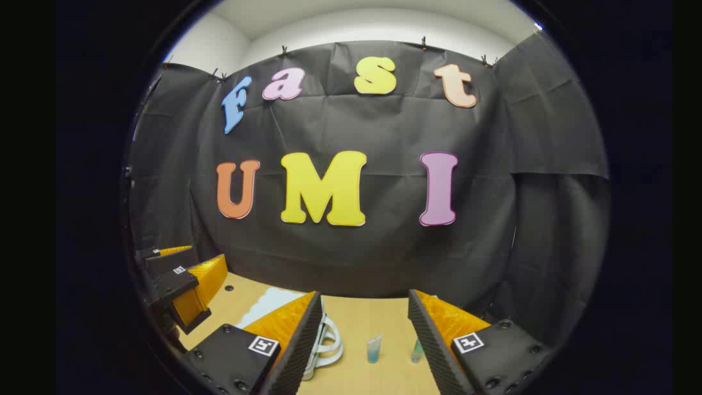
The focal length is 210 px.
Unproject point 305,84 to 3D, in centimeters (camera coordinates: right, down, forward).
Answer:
(-23.3, -65.5, 91.2)

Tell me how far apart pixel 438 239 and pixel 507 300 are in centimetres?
62.2

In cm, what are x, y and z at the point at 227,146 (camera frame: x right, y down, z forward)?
(-70.7, -35.1, 103.9)

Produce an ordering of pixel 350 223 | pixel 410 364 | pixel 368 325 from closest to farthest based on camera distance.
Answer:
pixel 410 364 < pixel 368 325 < pixel 350 223

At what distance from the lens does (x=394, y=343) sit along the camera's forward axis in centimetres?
53.9

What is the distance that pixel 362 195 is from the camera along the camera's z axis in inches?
34.00

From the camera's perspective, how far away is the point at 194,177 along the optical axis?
1123mm

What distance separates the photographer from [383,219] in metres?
0.85

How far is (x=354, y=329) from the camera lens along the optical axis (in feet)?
2.08

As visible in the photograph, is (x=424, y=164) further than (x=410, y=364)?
Yes

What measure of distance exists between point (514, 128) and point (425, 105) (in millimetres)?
497

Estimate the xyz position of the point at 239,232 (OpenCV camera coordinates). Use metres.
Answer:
(-0.598, 0.192, 0.999)

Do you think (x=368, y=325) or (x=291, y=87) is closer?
(x=368, y=325)

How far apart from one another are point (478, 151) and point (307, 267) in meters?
1.00

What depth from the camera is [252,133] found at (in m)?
1.00

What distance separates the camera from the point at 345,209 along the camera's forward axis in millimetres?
875

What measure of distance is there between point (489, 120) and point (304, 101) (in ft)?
2.97

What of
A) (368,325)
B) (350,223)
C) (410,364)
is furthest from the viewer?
(350,223)

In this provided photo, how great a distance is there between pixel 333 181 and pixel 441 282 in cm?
71.4

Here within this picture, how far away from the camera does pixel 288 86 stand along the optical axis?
0.94m

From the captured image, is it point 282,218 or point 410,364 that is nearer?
point 410,364

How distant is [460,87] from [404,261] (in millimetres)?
1007

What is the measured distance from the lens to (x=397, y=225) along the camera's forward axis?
84.4 centimetres
